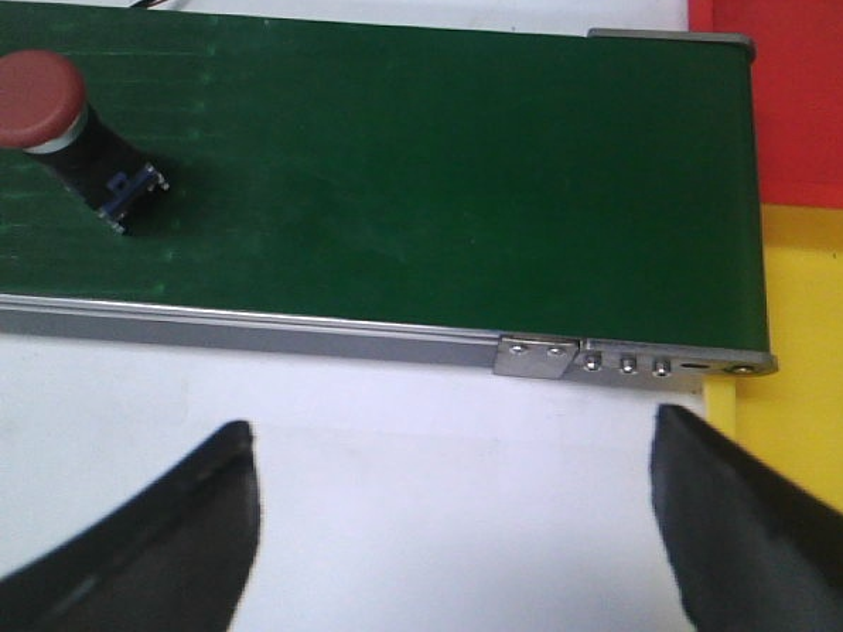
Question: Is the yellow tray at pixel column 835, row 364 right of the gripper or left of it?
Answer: right

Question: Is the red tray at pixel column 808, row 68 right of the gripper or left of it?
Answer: right

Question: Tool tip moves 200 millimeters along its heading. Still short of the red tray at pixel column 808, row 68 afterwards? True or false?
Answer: true

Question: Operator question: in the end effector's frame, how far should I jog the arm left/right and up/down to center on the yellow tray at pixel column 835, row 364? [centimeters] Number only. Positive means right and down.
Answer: [18.7, 9.2]

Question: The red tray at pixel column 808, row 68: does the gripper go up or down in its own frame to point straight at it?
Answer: up

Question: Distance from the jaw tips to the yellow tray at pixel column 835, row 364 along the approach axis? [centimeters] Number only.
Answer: 21.4

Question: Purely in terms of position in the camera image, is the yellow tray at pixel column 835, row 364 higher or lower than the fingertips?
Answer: higher

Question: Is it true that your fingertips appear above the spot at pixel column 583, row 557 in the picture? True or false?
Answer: true

